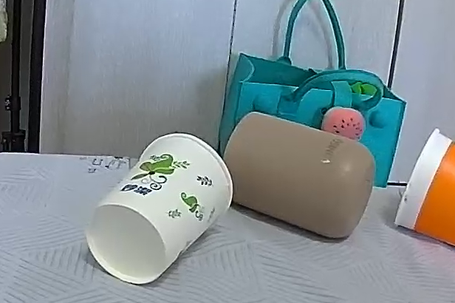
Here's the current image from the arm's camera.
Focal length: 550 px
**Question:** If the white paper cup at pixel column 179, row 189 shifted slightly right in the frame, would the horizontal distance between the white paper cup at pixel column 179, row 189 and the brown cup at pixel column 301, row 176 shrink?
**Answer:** yes

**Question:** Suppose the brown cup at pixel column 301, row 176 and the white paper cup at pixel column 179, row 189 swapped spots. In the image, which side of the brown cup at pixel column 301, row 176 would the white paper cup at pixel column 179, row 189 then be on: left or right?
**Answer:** right

